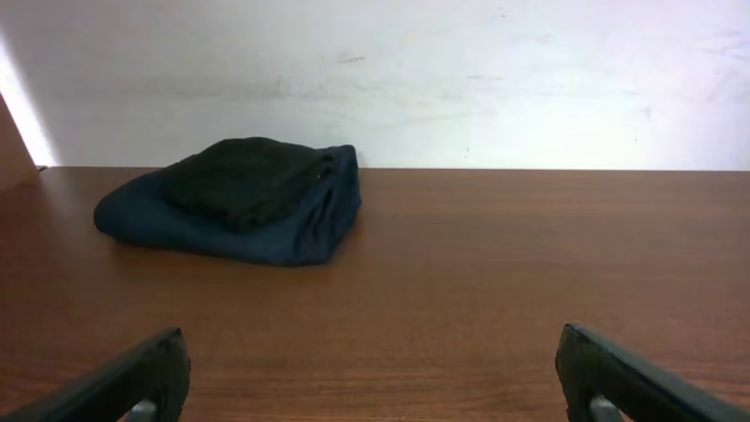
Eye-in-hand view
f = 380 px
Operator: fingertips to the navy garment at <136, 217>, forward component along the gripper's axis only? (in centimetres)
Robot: 29.3cm.
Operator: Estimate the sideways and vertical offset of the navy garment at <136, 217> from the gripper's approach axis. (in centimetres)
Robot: Left: 25.8cm / down: 11.4cm.
